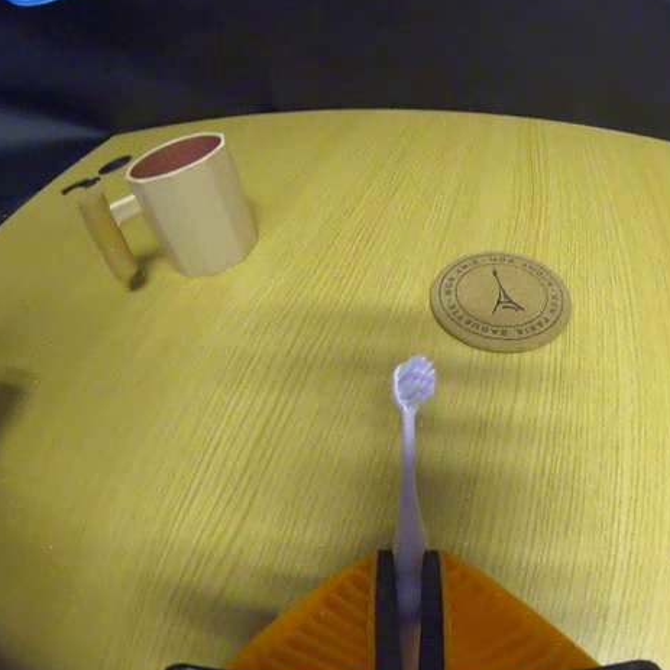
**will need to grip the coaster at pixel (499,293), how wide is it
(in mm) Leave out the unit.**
94

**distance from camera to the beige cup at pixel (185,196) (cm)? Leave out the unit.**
28.1

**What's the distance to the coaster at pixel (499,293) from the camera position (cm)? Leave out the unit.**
30.7

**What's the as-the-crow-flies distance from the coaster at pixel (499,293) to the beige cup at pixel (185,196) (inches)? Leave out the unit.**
9.0

